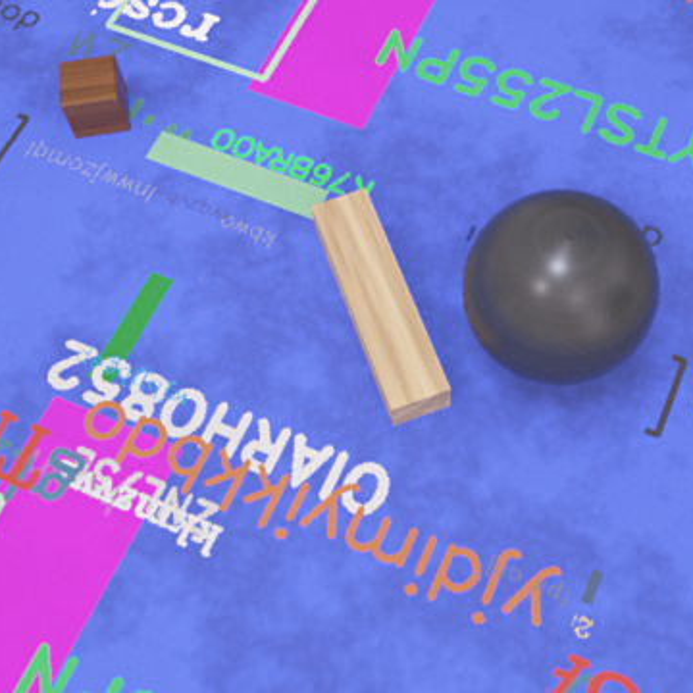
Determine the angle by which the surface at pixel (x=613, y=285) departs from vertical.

54°

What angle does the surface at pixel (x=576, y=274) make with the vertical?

67°

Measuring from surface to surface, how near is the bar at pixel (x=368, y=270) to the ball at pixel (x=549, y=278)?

0.013 meters

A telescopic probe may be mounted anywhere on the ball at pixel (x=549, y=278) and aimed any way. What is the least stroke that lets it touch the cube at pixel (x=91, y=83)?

0.127 meters

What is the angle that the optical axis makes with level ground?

64°

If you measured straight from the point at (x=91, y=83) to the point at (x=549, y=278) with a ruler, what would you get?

0.169 meters

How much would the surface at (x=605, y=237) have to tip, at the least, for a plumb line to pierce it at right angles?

21°

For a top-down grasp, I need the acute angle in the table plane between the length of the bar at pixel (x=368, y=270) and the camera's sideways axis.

71°

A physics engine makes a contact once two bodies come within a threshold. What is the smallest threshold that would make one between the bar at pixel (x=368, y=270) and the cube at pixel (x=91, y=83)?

0.073 meters

